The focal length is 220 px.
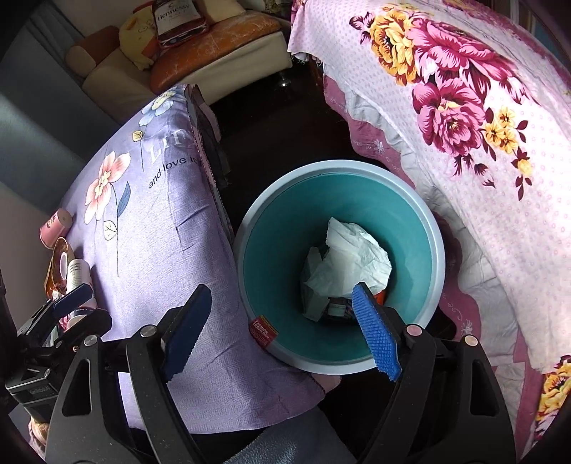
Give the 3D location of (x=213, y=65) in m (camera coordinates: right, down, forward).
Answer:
(-0.288, -0.692, 0.696)

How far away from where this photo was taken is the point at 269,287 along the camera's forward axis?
29.5cm

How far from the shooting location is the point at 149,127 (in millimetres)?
317

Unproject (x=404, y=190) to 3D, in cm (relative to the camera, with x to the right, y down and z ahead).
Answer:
(13.4, -4.3, 21.0)

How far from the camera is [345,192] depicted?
282mm

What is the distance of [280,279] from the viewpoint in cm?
32.9

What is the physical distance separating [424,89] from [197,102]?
18.39 inches

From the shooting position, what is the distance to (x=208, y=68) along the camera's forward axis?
27.63 inches

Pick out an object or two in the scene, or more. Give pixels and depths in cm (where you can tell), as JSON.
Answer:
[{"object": "pink floral cloth", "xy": [482, 118]}, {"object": "pink roll", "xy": [55, 225]}, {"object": "crumpled white tissue", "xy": [352, 259], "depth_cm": 32.5}, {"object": "teal bin", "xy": [425, 221], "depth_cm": 19.7}]

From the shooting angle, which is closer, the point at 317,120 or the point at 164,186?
the point at 164,186

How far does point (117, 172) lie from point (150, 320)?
27.7cm

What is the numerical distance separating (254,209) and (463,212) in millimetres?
288

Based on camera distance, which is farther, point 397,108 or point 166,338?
point 397,108

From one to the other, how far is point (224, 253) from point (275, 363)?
0.123 m

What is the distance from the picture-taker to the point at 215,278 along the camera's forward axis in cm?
18.9

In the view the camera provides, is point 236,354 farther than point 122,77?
No

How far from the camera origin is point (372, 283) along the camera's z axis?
31.0 centimetres

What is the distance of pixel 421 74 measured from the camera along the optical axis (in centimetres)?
19.2
